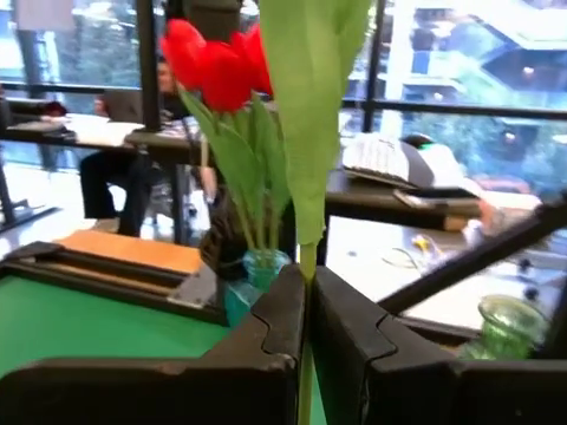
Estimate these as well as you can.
What depth would a depth sensor at the camera report for the spot at (51, 211)? Tell me briefly.
Roughly 2.97m.

Can you tell how far the spot at (540, 296) is from the camera? Tell me briefly.
I'd say 2.09m.

Depth comparison between the spot at (291, 97) and the spot at (49, 96): which is farther? Tell me briefly.
The spot at (49, 96) is the farther one.

What depth does the camera see the spot at (382, 50) at? Tell me briefly.
It's roughly 2.98m from the lens.

Checking: how far is the spot at (50, 59) from my camera right now? Tell me briefly.
The depth is 3.26m.

